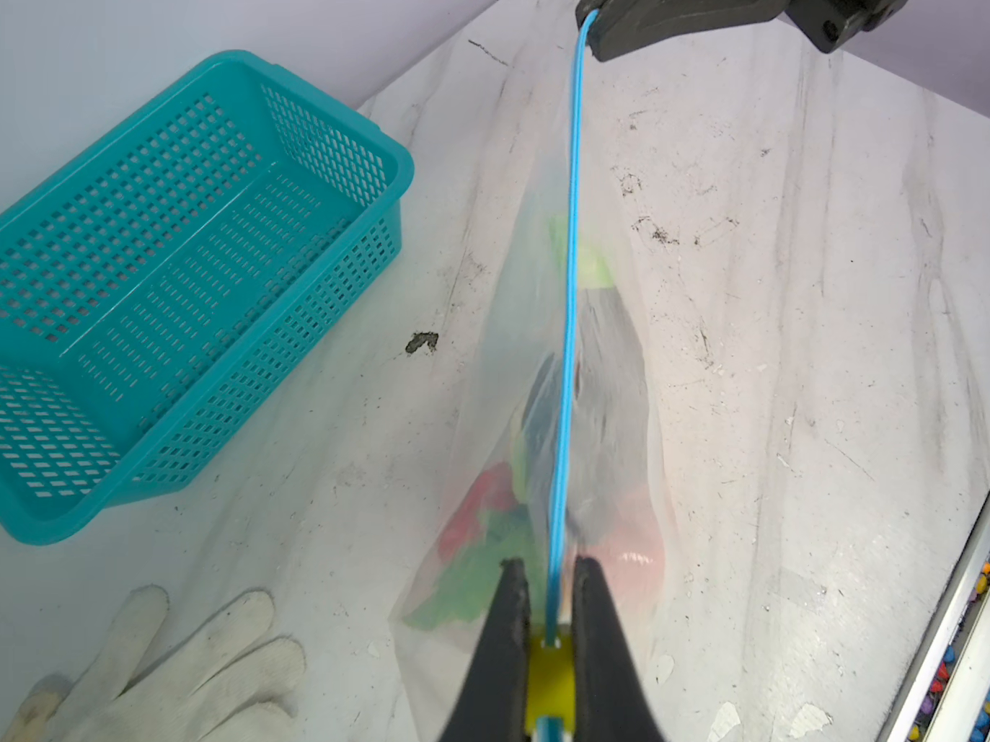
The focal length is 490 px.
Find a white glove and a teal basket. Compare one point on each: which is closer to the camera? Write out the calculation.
White glove: at (199, 706), depth ≈ 33.8 cm
Teal basket: at (84, 351), depth ≈ 45.8 cm
Depths: 33.8 < 45.8
Answer: white glove
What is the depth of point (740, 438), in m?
0.403
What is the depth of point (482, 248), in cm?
49.3
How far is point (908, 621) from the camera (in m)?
0.345
